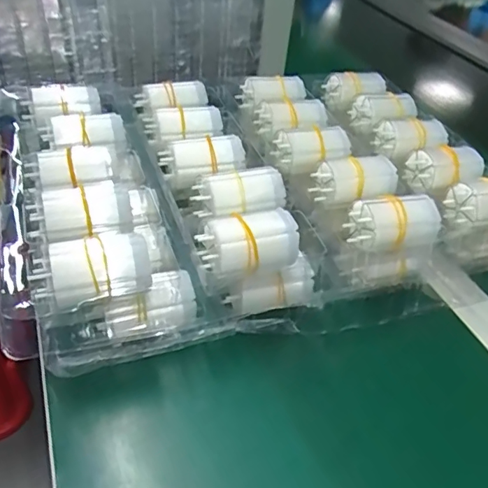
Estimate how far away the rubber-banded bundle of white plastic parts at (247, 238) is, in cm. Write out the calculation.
Opposite edges: (196, 252), (299, 238)
Actual span ≈ 6.5 cm
Apparent span = sqrt((299 - 196)^2 + (252 - 238)^2) = 104 px
Focal length ≈ 500 px
Depth = focal length * actual span / apparent span = 500 * 6.5 / 104 = 31.2 cm
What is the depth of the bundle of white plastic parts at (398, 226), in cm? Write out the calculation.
Opposite edges: (343, 228), (440, 215)
Actual span ≈ 6.9 cm
Apparent span = sqrt((440 - 343)^2 + (228 - 215)^2) = 98 px
Depth = focal length * actual span / apparent span = 500 * 6.9 / 98 = 35.2 cm
